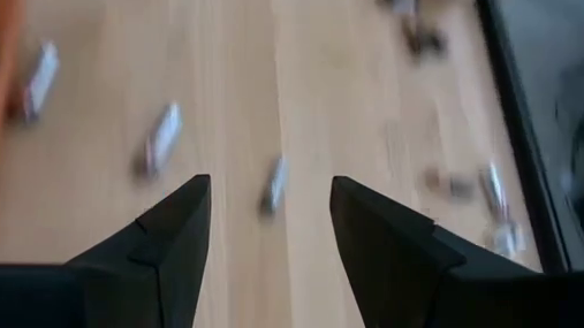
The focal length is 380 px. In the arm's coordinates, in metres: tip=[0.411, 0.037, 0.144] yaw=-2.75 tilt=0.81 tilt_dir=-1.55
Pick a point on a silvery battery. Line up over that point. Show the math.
Silvery battery: pixel (160, 143)
Going straight down, the gripper lands at: (172, 231)
Gap right in the image: about -0.013 m
Gap up in the image: about 0.055 m
Image right, in the arm's axes = (cos(yaw), sin(yaw)) = (cos(-2.75), sin(-2.75)) = (-0.924, -0.382)
Image up, in the arm's axes = (-sin(yaw), cos(yaw)) = (0.382, -0.924)
Move = gap right * image right + gap up * image up = -0.013 * (-0.924, -0.382) + 0.055 * (0.382, -0.924) = (0.033, -0.046) m
Goal = tip + move = (0.411, 0.037) + (0.033, -0.046) = (0.444, -0.009) m
Length of the move = sqrt(0.033^2 + (-0.046)^2) = 0.057 m
Lined up before the move (within 0.02 m)? 0.057 >= 0.02, so no
